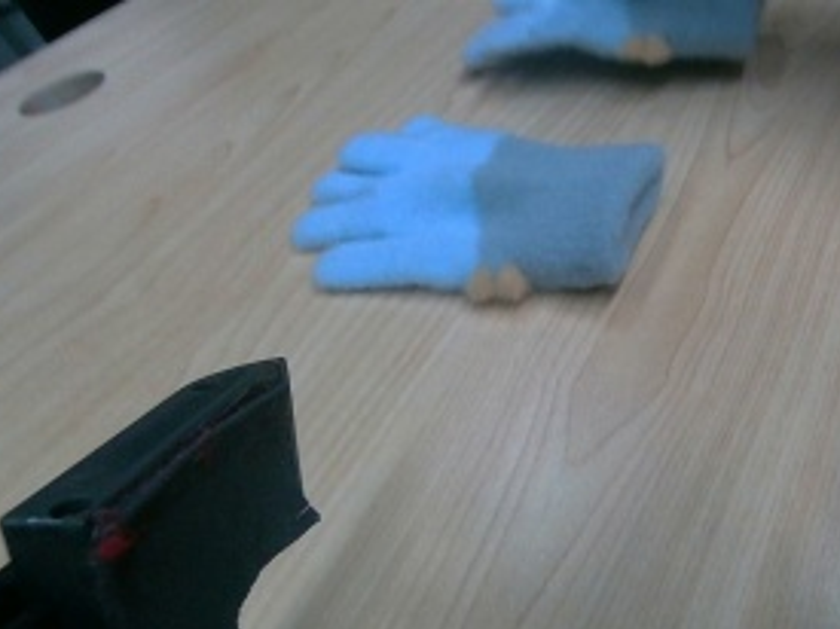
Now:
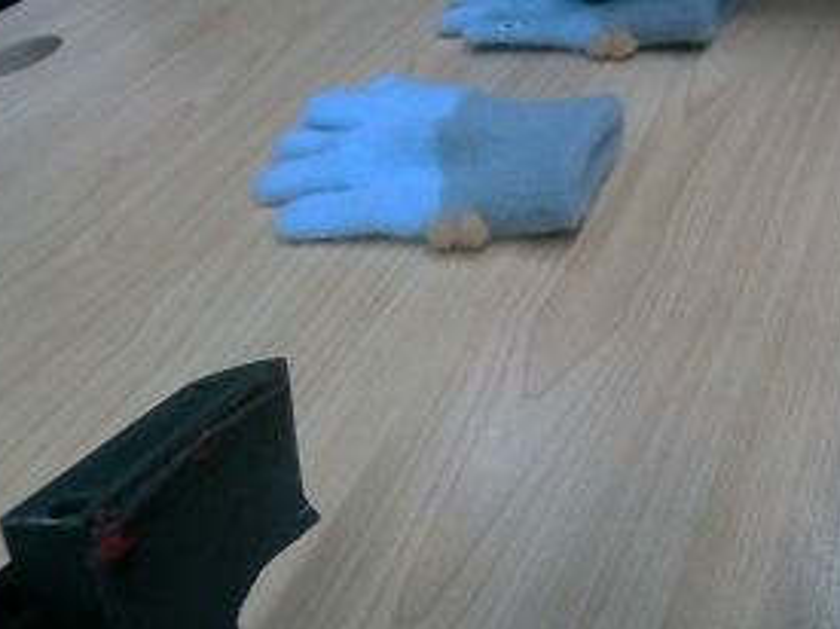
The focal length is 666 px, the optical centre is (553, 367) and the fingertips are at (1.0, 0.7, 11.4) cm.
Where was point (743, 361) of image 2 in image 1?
[791, 430]
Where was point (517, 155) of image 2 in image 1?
[556, 207]
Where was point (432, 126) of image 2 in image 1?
[469, 173]
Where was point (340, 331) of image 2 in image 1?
[379, 387]
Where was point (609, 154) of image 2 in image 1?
[649, 204]
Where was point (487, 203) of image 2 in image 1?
[525, 256]
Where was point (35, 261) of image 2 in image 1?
[79, 306]
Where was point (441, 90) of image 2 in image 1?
[477, 133]
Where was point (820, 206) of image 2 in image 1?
out of view
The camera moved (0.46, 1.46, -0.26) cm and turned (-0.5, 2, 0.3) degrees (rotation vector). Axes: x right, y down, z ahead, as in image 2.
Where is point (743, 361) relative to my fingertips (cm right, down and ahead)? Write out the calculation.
In image 1: (791, 430)
Lens distortion: small
With the camera's turn undone = (791, 430) rotated by (0.5, -2, -0.3) degrees = (765, 422)
Parallax in y = 422 - 361 = 61 px
Pixels from centre = 422 - 367 = 55 px
Depth = (focal length · move down - pixels from centre · move ahead) / parallax = (666 · 1.46 - 55 · (-0.26)) / 61 = (972.36 - (-14.3)) / 61 = 986.66 / 61 = 16.2 cm
Right of the camera = (x - centre x) · depth / focal length = (743 - 553) · 16.2 / 666 = 4.6 cm
Down from the camera = (y - centre y) · depth / focal length = (361 - 367) · 16.2 / 666 = -0.1 cm
Offset = (right, down, depth) - fingertips = (4.6, -0.1, 16.2) - (1.0, 0.7, 11.4) = (3.6, -0.8, 4.8) cm
Between the fingers? no
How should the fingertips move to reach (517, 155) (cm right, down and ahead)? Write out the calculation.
In image 1: (556, 207)
Lens distortion: small
With the camera's turn undone = (556, 207) rotated by (0.5, -2, -0.3) degrees = (532, 201)
Parallax in y = 201 - 155 = 46 px
Pixels from centre = 201 - 367 = -166 px
Depth = (focal length · move down - pixels from centre · move ahead) / parallax = (666 · 1.46 - (-166) · (-0.26)) / 46 = (972.36 - 43.16) / 46 = 929.2 / 46 = 20.2 cm
Right of the camera = (x - centre x) · depth / focal length = (517 - 553) · 20.2 / 666 = -1.1 cm
Down from the camera = (y - centre y) · depth / focal length = (155 - 367) · 20.2 / 666 = -6.4 cm
Offset = (right, down, depth) - fingertips = (-1.1, -6.4, 20.2) - (1.0, 0.7, 11.4) = (-2.1, -7.1, 8.8) cm
Between the fingers? no
